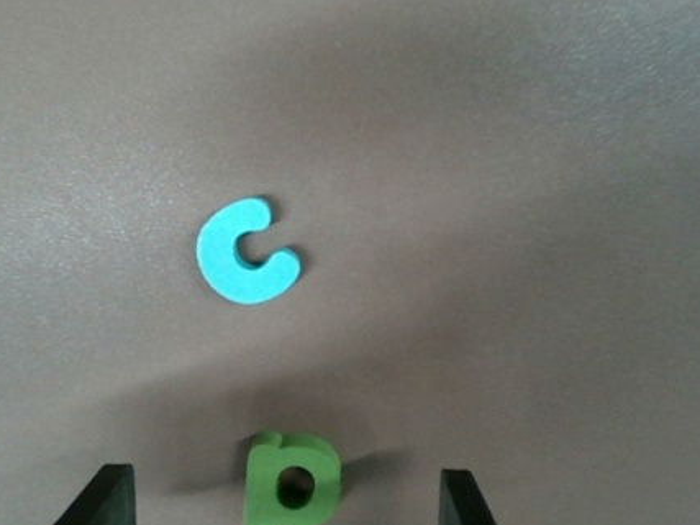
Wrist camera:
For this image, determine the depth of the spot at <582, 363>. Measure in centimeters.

That's 17.0cm.

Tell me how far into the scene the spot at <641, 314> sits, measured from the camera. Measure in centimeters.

16.9cm, roughly.

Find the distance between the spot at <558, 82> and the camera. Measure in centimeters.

About 15.8cm.

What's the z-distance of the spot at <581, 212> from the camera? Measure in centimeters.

It's 16.4cm away.

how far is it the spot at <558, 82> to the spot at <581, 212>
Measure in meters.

About 0.033m, straight-line.

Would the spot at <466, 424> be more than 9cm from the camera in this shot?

yes

